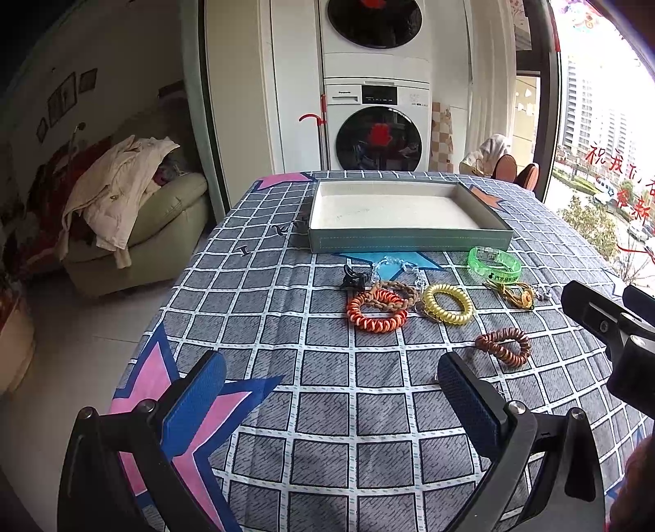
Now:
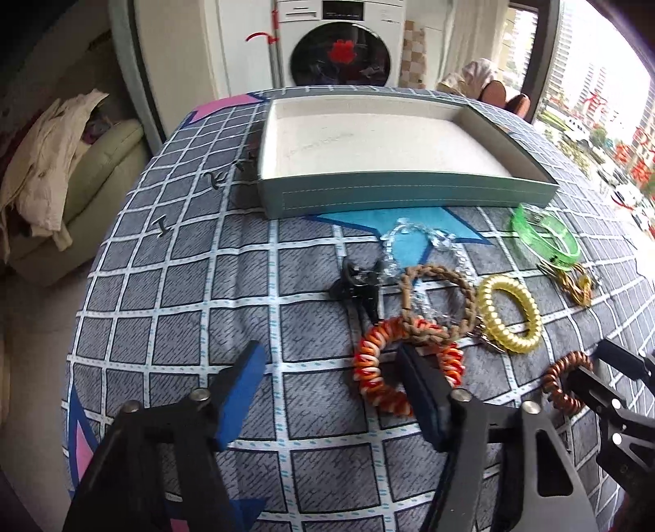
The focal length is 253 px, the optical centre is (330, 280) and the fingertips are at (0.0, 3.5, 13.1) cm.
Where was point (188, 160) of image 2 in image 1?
[260, 216]
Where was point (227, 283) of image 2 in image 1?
[285, 279]
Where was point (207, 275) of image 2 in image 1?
[274, 275]
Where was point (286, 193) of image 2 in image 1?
[323, 238]
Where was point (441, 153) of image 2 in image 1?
[429, 219]
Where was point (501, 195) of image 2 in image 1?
[459, 242]
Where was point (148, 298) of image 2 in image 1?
[233, 284]
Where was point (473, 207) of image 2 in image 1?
[439, 252]
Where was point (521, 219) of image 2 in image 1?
[472, 255]
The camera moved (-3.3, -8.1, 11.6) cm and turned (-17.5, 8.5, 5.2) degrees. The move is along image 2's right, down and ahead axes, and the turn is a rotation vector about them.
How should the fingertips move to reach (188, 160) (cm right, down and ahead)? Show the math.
In image 1: (260, 216)
Lens distortion: too large to triangulate
Depth by eye ≈ 24.1 cm
Right of the camera ≈ -16.8 cm
Down from the camera ≈ -14.2 cm
Offset = (right, down, depth) - fingertips = (-16.8, -14.2, 24.1) - (0.0, 3.5, 13.1) = (-16.8, -17.7, 11.0) cm
Between the fingers? no
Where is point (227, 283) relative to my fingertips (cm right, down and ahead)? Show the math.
In image 1: (285, 279)
Lens distortion: small
Without the rotation = (285, 279) rotated by (17.5, -8.5, -5.2) degrees = (238, 204)
Disparity in y = 204 - 283 = -79 px
Pixels from centre = 204 - 280 = -76 px
Depth = (focal length * move down - pixels from centre * move ahead) / disparity = (253 * (-8.1) - (-76) * 11.6) / (-79) = (-2049.3 - (-881.6)) / (-79) = -1167.7 / (-79) = 14.8 cm
Right of the camera ≈ -6.4 cm
Down from the camera ≈ 0.2 cm
Offset = (right, down, depth) - fingertips = (-6.4, 0.2, 14.8) - (0.0, 3.5, 13.1) = (-6.4, -3.3, 1.7) cm
Between the fingers? no
